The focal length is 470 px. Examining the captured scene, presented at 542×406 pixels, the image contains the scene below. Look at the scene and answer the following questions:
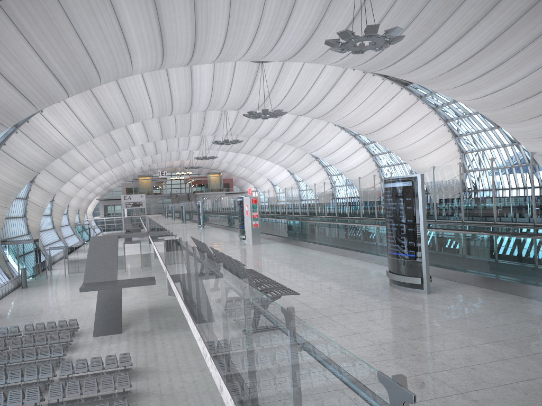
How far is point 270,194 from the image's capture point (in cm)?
2495

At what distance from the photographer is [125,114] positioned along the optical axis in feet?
147

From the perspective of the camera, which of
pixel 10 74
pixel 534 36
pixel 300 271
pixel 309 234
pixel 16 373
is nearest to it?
pixel 300 271

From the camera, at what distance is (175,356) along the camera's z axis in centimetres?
2071

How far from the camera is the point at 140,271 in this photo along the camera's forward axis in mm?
49127

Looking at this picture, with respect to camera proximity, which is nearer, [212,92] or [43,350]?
[43,350]

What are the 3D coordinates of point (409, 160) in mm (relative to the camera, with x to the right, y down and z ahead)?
(16701, -5121, 56420)

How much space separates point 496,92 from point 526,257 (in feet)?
109

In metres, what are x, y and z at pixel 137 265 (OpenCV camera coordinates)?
(-15.67, 7.32, 55.26)

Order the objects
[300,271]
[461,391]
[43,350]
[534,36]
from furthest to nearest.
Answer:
[534,36] → [43,350] → [300,271] → [461,391]

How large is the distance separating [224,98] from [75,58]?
22.6 meters

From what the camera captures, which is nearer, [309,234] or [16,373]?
[309,234]

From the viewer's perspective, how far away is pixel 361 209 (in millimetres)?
14971

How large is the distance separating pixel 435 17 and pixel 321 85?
17993mm

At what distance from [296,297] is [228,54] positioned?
2699 cm

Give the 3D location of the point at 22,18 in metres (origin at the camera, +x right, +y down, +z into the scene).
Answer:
(-11.67, -8.69, 22.05)

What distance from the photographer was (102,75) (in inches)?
1130

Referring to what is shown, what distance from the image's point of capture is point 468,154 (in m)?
51.9

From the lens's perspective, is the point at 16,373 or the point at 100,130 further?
the point at 100,130

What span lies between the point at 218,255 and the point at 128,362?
13373 millimetres

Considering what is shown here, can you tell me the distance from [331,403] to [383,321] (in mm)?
4349

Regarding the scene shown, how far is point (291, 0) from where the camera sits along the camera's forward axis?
26.8 metres

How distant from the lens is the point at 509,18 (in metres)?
29.6
